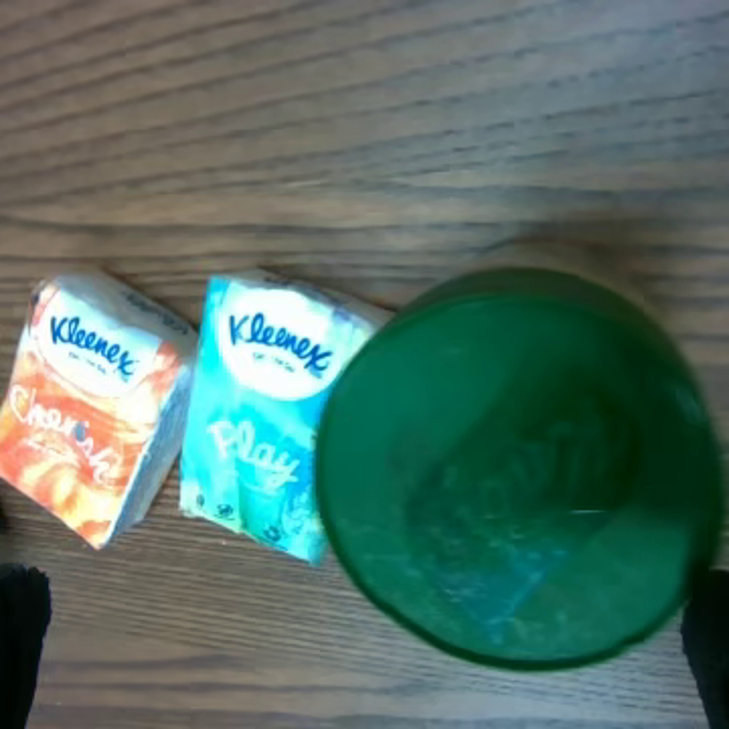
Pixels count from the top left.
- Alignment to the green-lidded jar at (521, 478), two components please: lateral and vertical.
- Right by 2.2 cm, up by 1.2 cm
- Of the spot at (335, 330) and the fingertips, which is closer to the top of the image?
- The spot at (335, 330)
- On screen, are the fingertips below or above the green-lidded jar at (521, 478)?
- Below
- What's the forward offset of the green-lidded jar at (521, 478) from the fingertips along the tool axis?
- Roughly 1.4 cm
